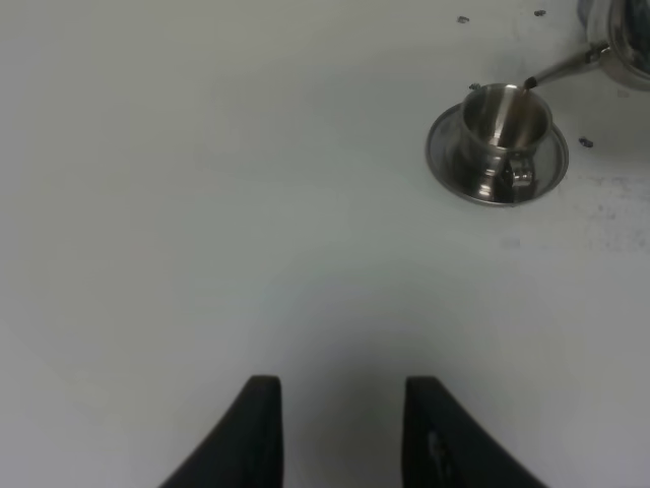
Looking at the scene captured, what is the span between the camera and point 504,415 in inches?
13.67

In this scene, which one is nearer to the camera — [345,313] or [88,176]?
[345,313]

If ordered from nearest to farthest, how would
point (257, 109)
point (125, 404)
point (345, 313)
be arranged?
1. point (125, 404)
2. point (345, 313)
3. point (257, 109)

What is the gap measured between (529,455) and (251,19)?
0.405m

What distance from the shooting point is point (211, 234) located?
1.357 feet

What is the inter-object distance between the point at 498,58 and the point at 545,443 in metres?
0.311

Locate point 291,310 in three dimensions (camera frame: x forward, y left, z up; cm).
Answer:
(38.3, 2.4, -3.9)

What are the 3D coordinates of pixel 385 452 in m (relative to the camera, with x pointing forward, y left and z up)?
(0.337, -0.030, -0.112)

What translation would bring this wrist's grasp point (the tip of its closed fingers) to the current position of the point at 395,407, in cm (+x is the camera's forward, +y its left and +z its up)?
(22.6, -3.3, -6.0)

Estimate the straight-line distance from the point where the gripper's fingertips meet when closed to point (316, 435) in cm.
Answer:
23.1

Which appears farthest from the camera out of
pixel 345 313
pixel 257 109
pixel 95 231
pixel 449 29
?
pixel 449 29

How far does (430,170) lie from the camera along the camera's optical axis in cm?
44.4

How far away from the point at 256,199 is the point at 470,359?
0.179m

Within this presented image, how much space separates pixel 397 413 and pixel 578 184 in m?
0.211

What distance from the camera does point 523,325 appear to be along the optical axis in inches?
14.82

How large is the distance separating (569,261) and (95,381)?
0.985 ft

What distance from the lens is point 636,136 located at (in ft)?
1.502

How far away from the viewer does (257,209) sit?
42.5cm

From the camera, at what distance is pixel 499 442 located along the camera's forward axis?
339mm

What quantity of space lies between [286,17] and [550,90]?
0.228m

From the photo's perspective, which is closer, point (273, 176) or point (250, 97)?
point (273, 176)

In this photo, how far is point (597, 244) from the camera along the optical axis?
407 mm

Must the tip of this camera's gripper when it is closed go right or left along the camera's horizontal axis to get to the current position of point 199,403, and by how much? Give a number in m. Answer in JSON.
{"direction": "left", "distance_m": 0.078}

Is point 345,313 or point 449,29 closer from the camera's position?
point 345,313

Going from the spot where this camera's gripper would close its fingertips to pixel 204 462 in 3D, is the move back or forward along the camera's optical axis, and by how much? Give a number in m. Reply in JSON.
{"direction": "back", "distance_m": 0.036}

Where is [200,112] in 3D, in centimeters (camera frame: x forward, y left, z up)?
(47.4, 10.0, 10.4)

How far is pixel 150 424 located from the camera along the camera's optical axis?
1.135 ft
